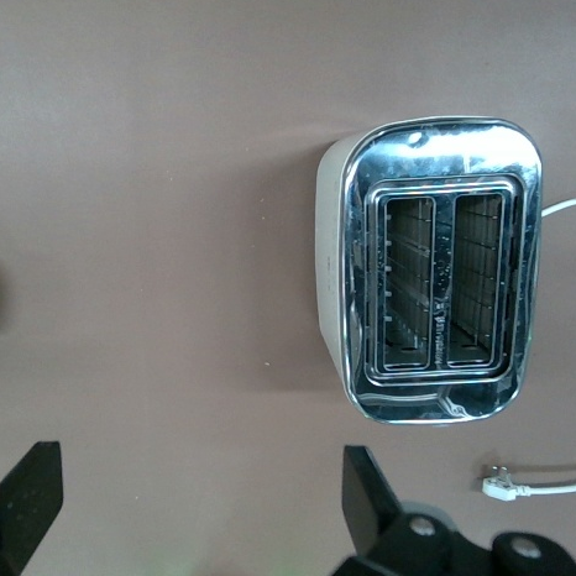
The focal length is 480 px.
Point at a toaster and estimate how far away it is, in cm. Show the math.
Position in the image: (428, 205)
Edge pixels: (428, 119), (428, 422)
Size in pixels = 422 − 119 = 303 px
Actual size ≈ 24.2 cm
Depth = focal length × actual size ÷ size in pixels = 480 × 24.2 ÷ 303 = 38.3 cm
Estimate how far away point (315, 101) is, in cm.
51.4
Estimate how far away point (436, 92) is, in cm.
51.0
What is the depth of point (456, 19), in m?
0.494
